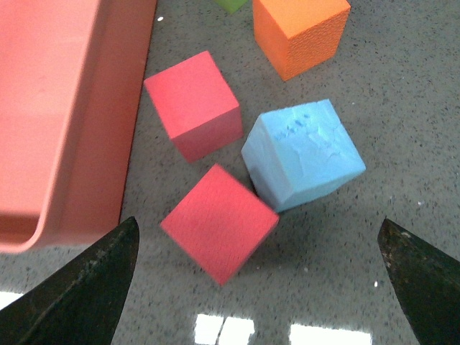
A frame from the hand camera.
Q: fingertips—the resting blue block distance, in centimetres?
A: 10.3
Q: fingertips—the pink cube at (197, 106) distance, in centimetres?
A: 14.3
